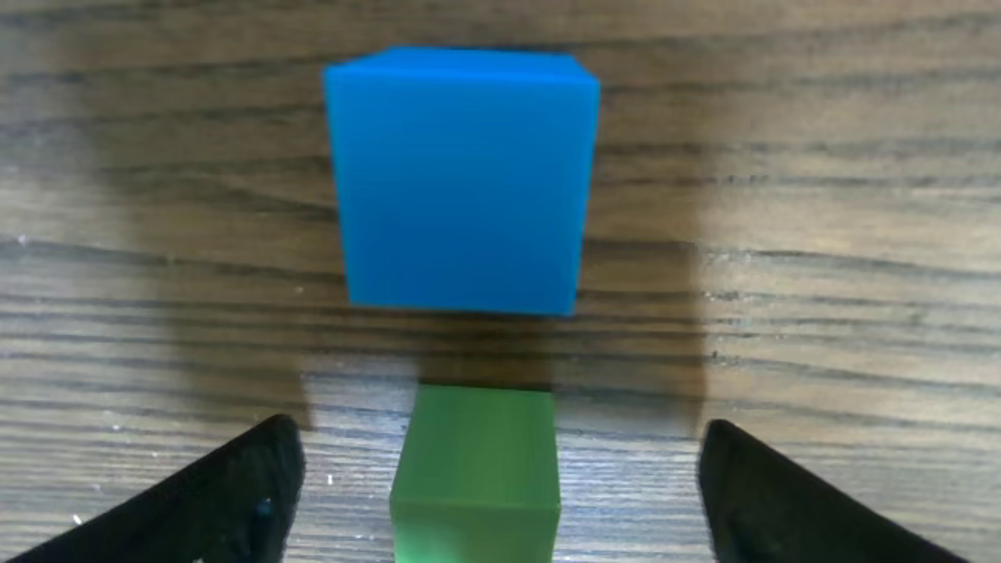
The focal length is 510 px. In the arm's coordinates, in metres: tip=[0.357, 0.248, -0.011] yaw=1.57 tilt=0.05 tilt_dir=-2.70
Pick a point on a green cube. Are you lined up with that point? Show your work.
Green cube: at (474, 454)
Where the gripper would land: (499, 443)
Error right in the picture: about -0.004 m
Error up in the picture: about 0.008 m (as if seen from straight overhead; perspective puts the point's pixel below the landing spot)
Picture right, in the arm's axes = (cos(yaw), sin(yaw)) = (cos(1.57), sin(1.57)) = (0.001, 1.000)
Picture up, in the arm's axes = (-sin(yaw), cos(yaw)) = (-1.000, 0.001)
Move = error right * picture right + error up * picture up = -0.004 * (0.001, 1.000) + 0.008 * (-1.000, 0.001) = (-0.008, -0.004) m
New position = tip + move = (0.357, 0.248) + (-0.008, -0.004) = (0.349, 0.244) m
Distance to move = sqrt((-0.008)^2 + (-0.004)^2) = 0.009 m
Lined up (within 0.02 m)? 0.009 < 0.02, so yes
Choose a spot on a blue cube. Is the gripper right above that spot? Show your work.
Blue cube: at (462, 180)
Where the gripper would land: (499, 443)
Error right in the picture: about -0.004 m
Error up in the picture: about 0.057 m
Picture right, in the arm's axes = (cos(yaw), sin(yaw)) = (cos(1.57), sin(1.57)) = (0.001, 1.000)
Picture up, in the arm's axes = (-sin(yaw), cos(yaw)) = (-1.000, 0.001)
Move = error right * picture right + error up * picture up = -0.004 * (0.001, 1.000) + 0.057 * (-1.000, 0.001) = (-0.057, -0.004) m
New position = tip + move = (0.357, 0.248) + (-0.057, -0.004) = (0.300, 0.244) m
Distance to move = sqrt((-0.057)^2 + (-0.004)^2) = 0.057 m
Lined up (within 0.02 m)? 0.057 >= 0.02, so no
